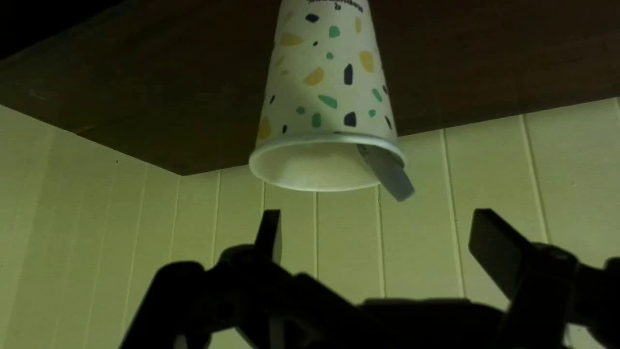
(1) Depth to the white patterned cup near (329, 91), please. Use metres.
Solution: around 0.180 metres
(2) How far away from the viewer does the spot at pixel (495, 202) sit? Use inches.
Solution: around 15.0 inches
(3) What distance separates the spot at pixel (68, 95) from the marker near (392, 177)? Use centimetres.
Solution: around 31.7 centimetres
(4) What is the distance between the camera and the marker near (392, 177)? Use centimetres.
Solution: around 20.1 centimetres
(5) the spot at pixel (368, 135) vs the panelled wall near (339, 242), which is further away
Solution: the panelled wall near (339, 242)
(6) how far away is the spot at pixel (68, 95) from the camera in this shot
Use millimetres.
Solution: around 336 millimetres
